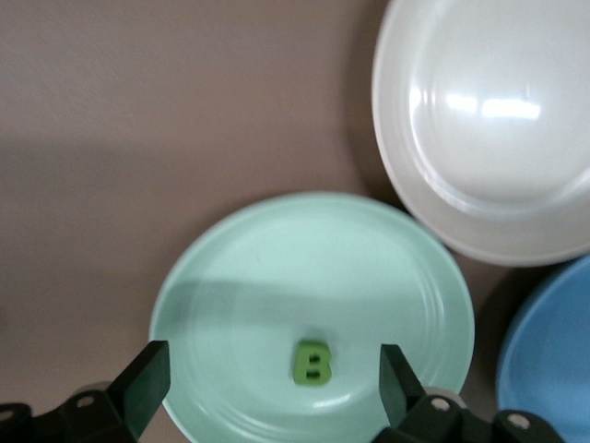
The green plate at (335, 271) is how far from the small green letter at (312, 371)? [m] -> 0.069
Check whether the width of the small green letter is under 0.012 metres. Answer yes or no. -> no
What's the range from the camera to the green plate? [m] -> 0.226
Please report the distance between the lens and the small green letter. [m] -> 0.234
